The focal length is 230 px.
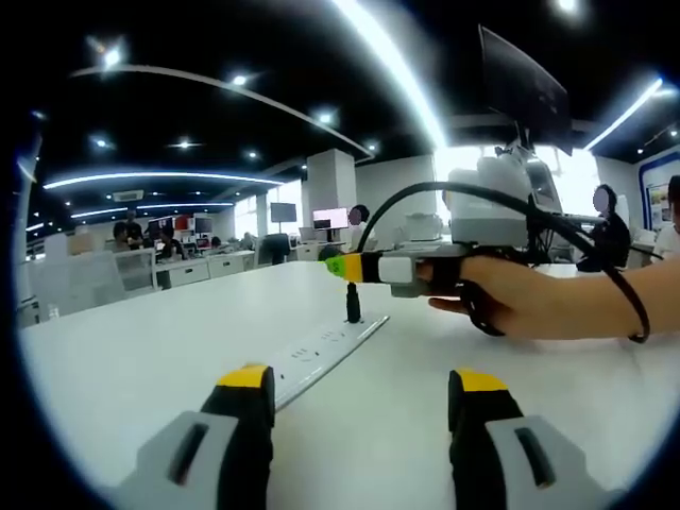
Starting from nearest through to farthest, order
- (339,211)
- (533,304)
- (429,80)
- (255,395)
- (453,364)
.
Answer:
1. (255,395)
2. (533,304)
3. (453,364)
4. (429,80)
5. (339,211)

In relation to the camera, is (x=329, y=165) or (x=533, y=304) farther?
(x=329, y=165)

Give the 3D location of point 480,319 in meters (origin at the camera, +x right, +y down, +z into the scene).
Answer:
(0.115, 0.052, 0.179)

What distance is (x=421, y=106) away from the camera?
2380 mm

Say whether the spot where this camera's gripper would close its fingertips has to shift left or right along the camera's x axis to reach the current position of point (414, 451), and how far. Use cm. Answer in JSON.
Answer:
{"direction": "right", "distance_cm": 3.3}

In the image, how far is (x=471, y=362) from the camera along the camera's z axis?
156 millimetres

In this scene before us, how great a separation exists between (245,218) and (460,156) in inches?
222.19

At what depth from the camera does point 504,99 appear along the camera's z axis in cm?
204.7

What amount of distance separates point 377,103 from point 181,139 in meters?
3.41

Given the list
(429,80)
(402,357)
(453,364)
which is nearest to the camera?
(453,364)

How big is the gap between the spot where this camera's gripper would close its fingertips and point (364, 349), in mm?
88

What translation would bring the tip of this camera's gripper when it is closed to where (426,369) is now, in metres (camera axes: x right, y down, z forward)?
(0.059, 0.035, 0.035)

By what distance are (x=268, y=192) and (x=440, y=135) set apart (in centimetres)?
487.1

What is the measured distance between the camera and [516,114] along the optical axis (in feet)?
7.55

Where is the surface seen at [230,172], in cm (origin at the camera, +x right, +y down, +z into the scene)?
(-306.8, -218.5, 453.6)

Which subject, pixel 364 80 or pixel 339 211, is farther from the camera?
pixel 339 211

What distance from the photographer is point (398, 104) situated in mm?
2747

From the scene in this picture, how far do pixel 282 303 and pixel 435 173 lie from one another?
4.90 meters

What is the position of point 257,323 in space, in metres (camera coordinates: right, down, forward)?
(-0.132, 0.082, 0.274)

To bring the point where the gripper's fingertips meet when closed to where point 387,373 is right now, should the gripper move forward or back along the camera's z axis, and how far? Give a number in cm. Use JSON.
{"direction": "forward", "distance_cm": 3.7}

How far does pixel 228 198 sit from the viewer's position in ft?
18.07

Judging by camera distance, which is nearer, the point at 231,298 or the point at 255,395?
the point at 255,395

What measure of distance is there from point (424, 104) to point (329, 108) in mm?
1412

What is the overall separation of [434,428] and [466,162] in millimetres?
4880

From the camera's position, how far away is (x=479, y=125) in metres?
2.98

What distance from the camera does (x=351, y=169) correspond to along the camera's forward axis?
4346 millimetres

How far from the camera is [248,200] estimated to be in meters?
5.67
